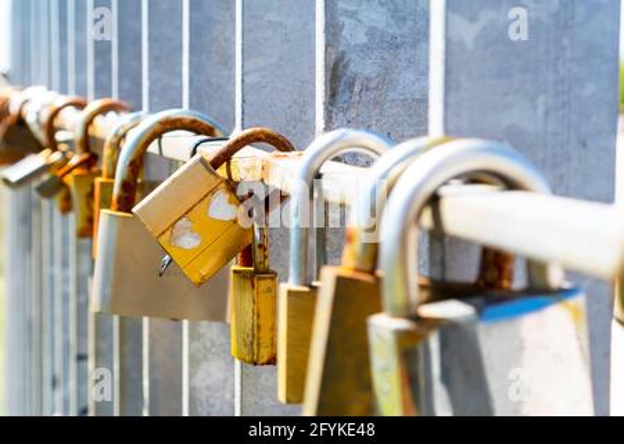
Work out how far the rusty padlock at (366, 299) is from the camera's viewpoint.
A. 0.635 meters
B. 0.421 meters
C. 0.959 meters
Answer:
B
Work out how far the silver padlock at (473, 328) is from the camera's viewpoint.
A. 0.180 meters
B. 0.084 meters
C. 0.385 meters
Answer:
C
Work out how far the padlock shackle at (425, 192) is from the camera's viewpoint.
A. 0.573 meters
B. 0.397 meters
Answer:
B
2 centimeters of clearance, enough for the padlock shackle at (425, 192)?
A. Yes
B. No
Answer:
B
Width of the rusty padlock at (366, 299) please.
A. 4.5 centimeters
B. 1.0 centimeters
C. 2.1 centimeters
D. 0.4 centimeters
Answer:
A
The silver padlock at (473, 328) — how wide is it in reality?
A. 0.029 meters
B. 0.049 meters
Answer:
B
